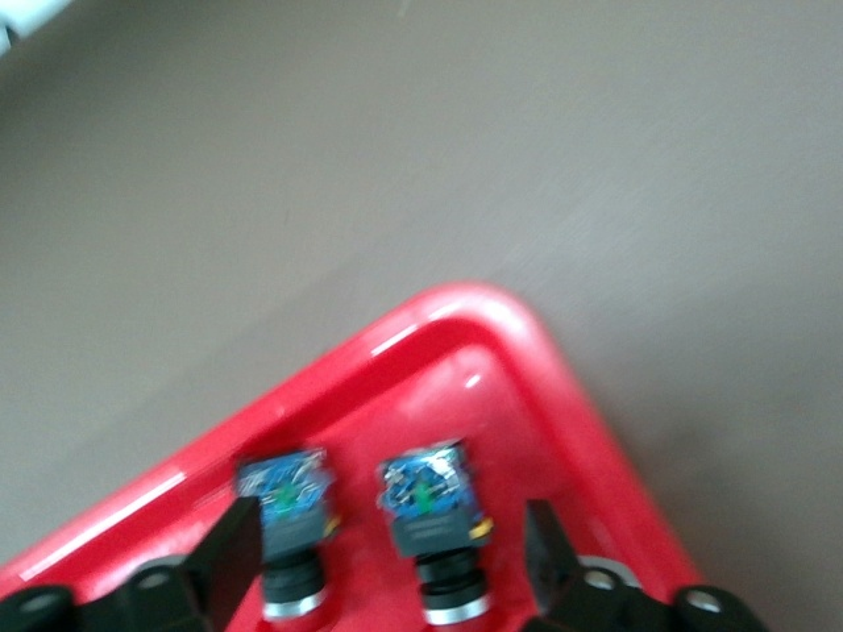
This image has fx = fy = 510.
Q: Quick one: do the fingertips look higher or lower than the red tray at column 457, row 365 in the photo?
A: Lower
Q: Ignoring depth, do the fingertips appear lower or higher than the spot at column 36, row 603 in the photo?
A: Higher
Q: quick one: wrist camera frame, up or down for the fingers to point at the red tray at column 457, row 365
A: Up
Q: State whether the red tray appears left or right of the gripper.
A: Right
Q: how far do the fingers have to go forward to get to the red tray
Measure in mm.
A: Approx. 60 mm
